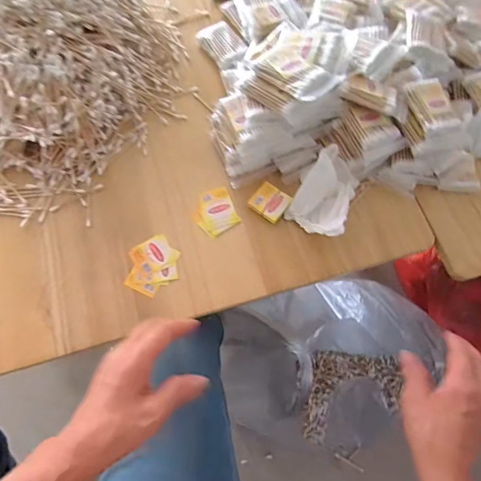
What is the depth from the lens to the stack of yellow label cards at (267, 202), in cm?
48.8
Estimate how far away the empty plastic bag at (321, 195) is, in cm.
47.7
